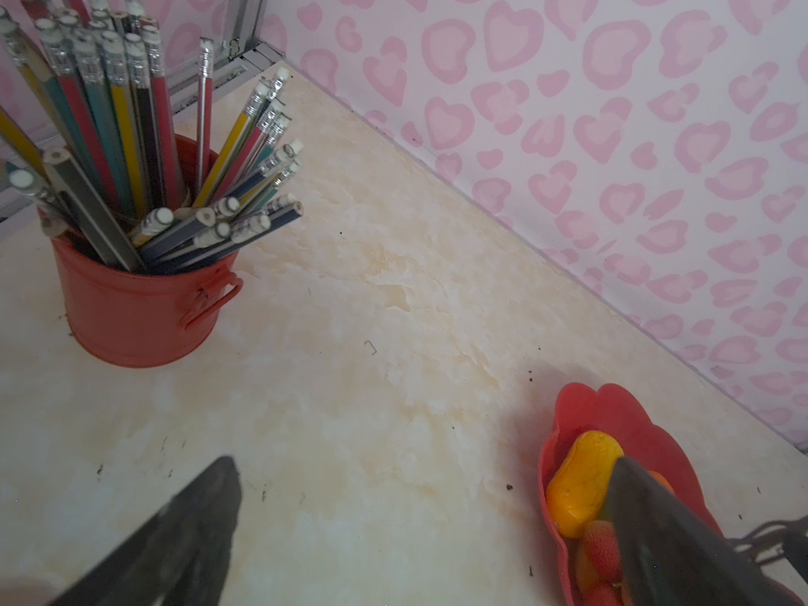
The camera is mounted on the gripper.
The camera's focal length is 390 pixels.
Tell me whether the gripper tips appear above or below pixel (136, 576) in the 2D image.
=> above
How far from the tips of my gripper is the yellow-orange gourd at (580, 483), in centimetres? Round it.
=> ~33 centimetres
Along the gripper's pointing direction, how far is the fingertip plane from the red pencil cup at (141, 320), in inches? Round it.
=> ~5 inches
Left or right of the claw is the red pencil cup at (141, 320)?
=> left
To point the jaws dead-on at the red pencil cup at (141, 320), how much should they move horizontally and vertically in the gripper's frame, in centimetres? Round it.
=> left: 15 centimetres / down: 4 centimetres
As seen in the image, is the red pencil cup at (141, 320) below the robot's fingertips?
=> no
